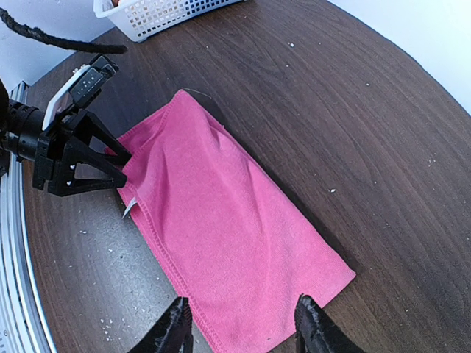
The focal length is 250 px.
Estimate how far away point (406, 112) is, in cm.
28.8
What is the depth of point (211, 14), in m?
0.43
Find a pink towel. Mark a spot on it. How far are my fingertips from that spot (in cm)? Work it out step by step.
Where the fingertips would meet: at (243, 308), depth ~ 9.2 cm
Pink towel: at (234, 246), depth ~ 23.5 cm
Ahead = object depth - fingertip depth = 23.5 - 9.2 = 14.3 cm
Right of the fingertips ~ -0.6 cm
Down from the fingertips ~ 1.5 cm
Total distance = sqrt(ahead**2 + right**2 + down**2) = sqrt(14.3**2 + (-0.6)**2 + 1.5**2) = 14.4 cm
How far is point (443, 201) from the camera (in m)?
0.23
